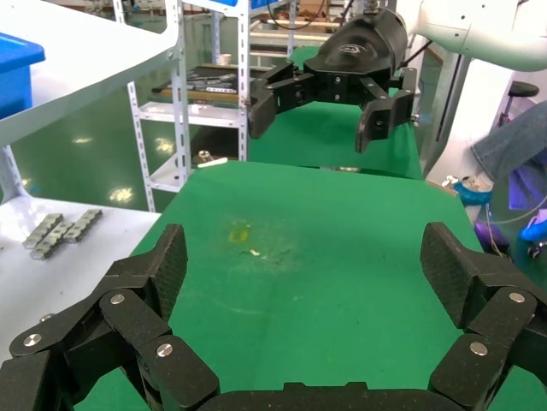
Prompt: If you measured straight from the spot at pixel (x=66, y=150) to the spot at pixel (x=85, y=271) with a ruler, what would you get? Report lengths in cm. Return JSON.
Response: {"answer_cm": 225.7}

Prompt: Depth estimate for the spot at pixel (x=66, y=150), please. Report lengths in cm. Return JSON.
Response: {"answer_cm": 262.5}

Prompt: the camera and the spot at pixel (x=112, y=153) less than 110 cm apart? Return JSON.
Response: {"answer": false}

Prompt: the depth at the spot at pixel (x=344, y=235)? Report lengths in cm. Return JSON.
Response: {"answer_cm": 67.4}

